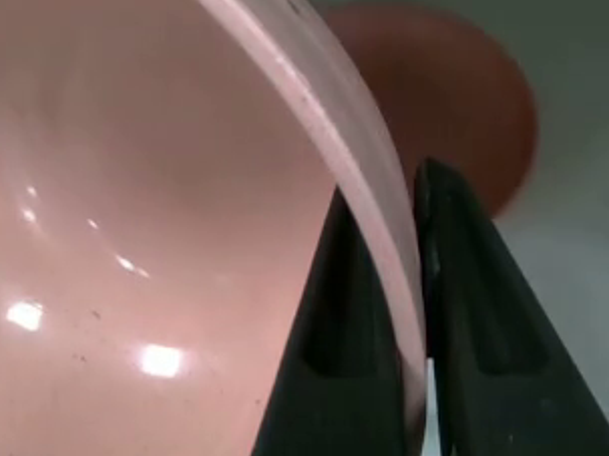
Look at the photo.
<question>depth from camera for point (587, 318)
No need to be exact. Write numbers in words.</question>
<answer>twenty-three centimetres</answer>
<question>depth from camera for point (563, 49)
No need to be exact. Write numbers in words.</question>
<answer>twenty-nine centimetres</answer>
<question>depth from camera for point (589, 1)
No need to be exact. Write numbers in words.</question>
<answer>thirty centimetres</answer>
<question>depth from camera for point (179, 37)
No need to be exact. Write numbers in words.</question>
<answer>thirteen centimetres</answer>
